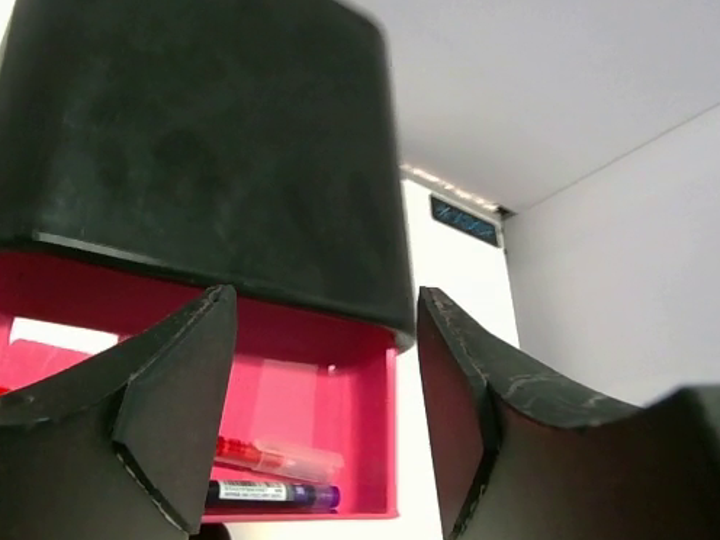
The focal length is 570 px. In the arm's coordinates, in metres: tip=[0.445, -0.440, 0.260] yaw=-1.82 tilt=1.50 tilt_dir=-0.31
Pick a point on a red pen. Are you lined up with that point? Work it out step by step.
Red pen: at (262, 455)
Going straight down, the gripper lands at: (217, 362)
Error right in the image ≈ 0.045 m
Error up in the image ≈ -0.014 m
Image right, in the arm's axes = (cos(yaw), sin(yaw)) = (cos(-1.82), sin(-1.82)) = (-0.247, -0.969)
Image up, in the arm's axes = (-sin(yaw), cos(yaw)) = (0.969, -0.247)
Move = error right × image right + error up × image up = 0.045 × (-0.247, -0.969) + (-0.014) × (0.969, -0.247) = (-0.025, -0.040) m
New position = tip + move = (0.445, -0.440) + (-0.025, -0.040) = (0.420, -0.480) m
Length of the move = √((-0.025)² + (-0.040)²) = 0.047 m
Lined up (within 0.02 m)? 0.047 ≥ 0.02, so no
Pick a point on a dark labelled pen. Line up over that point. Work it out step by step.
Dark labelled pen: at (272, 494)
Going straight down, the gripper lands at: (217, 362)
Error right in the image ≈ 0.043 m
Error up in the image ≈ -0.031 m
Image right, in the arm's axes = (cos(yaw), sin(yaw)) = (cos(-1.82), sin(-1.82)) = (-0.247, -0.969)
Image up, in the arm's axes = (-sin(yaw), cos(yaw)) = (0.969, -0.247)
Move = error right × image right + error up × image up = 0.043 × (-0.247, -0.969) + (-0.031) × (0.969, -0.247) = (-0.041, -0.034) m
New position = tip + move = (0.445, -0.440) + (-0.041, -0.034) = (0.404, -0.474) m
Length of the move = √((-0.041)² + (-0.034)²) = 0.053 m
Already lined up (within 0.02 m)? 0.053 ≥ 0.02, so no
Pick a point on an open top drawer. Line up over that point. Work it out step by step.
Open top drawer: at (327, 389)
Going straight down, the gripper lands at: (217, 362)
Error right in the image ≈ 0.079 m
Error up in the image ≈ 0.020 m, after correcting for the viewing angle (in raw pixels, the point is below the landing spot)
Image right, in the arm's axes = (cos(yaw), sin(yaw)) = (cos(-1.82), sin(-1.82)) = (-0.247, -0.969)
Image up, in the arm's axes = (-sin(yaw), cos(yaw)) = (0.969, -0.247)
Move = error right × image right + error up × image up = 0.079 × (-0.247, -0.969) + 0.020 × (0.969, -0.247) = (0.000, -0.081) m
New position = tip + move = (0.445, -0.440) + (0.000, -0.081) = (0.445, -0.521) m
Length of the move = √(0.000² + (-0.081)²) = 0.081 m
Already lined up (within 0.02 m)? 0.081 ≥ 0.02, so no
